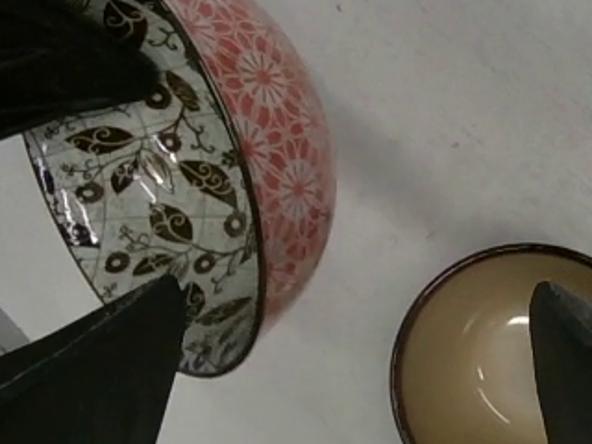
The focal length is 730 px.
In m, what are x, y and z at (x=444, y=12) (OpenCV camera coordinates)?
(0.073, -0.103, 0.348)

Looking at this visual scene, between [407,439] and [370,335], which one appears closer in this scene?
[407,439]

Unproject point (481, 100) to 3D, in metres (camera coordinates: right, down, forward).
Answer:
(0.089, -0.058, 0.340)

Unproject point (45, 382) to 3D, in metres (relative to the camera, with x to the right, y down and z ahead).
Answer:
(-0.031, 0.020, 0.096)

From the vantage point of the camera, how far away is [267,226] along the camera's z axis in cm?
15.5

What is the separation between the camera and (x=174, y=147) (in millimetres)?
246

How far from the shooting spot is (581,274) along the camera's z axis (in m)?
0.269

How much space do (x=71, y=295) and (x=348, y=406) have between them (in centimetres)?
18.3

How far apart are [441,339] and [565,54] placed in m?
0.143

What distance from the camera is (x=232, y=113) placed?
15.0cm

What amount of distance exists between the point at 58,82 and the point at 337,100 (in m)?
0.180

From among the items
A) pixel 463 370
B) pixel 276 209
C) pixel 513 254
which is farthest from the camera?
pixel 463 370

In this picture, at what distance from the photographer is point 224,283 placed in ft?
0.758

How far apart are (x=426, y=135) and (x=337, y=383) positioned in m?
0.133

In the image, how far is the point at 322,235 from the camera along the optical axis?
178 millimetres

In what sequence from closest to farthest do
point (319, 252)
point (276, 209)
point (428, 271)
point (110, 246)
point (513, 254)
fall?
point (276, 209) → point (319, 252) → point (110, 246) → point (513, 254) → point (428, 271)

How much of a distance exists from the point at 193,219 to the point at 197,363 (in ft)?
0.186

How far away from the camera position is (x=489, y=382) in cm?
32.5

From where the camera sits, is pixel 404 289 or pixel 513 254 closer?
pixel 513 254

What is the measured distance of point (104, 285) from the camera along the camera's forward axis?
23.6cm

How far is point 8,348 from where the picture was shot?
1.525ft

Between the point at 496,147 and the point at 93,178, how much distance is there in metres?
0.187
